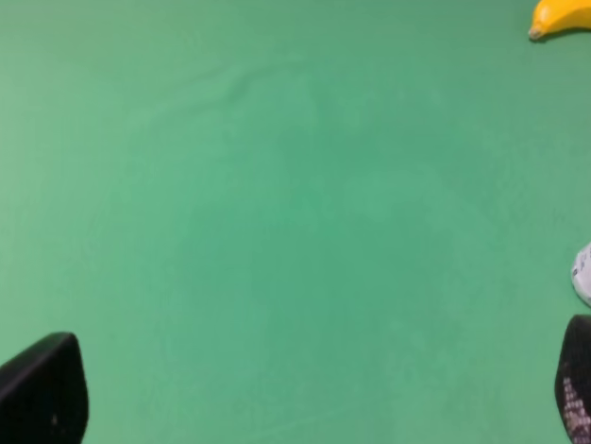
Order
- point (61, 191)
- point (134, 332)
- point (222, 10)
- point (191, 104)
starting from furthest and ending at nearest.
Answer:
point (222, 10), point (191, 104), point (61, 191), point (134, 332)

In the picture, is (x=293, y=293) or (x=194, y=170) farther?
(x=194, y=170)

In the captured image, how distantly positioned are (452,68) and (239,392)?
33.0 centimetres

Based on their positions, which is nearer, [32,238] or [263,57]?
[32,238]

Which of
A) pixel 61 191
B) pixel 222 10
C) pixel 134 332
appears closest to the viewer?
pixel 134 332

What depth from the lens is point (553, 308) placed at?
1.267 ft

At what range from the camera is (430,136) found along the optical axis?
458 mm

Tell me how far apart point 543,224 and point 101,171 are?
322mm

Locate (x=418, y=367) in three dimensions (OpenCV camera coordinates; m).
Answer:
(0.076, 0.090, 0.358)

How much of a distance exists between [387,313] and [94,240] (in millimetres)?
200

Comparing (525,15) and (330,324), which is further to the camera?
(525,15)

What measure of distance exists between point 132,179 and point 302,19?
8.75 inches

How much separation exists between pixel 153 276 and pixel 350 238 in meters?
0.14

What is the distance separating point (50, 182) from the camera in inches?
16.04

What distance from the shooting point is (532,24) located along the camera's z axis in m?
0.53

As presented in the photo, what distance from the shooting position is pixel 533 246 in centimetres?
41.1

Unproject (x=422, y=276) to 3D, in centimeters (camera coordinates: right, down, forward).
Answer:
(8.6, 3.7, 39.2)

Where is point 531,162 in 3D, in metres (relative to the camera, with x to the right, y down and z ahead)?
(0.183, -0.046, 0.451)

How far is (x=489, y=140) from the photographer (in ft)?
1.51

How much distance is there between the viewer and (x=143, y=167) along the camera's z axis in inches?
16.56

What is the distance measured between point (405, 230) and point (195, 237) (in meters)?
0.15

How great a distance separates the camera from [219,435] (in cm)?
32.8

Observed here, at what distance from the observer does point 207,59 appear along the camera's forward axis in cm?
48.3
